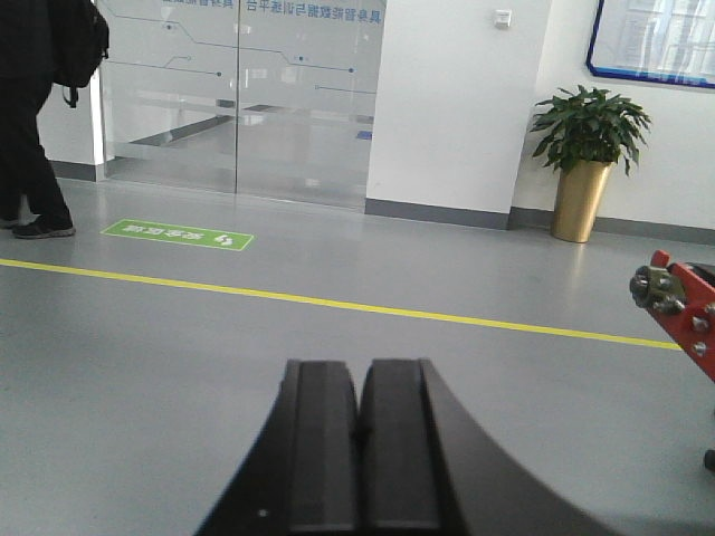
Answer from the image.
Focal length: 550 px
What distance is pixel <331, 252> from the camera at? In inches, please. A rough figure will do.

Approx. 113 in.

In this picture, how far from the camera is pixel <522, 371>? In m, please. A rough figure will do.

Approx. 1.94 m.

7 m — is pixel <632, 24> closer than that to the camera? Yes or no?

Yes.

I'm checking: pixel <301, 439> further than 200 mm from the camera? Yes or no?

No.

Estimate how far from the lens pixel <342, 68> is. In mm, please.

Approx. 3394 mm.

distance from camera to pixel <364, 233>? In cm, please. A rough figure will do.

Approx. 321 cm.

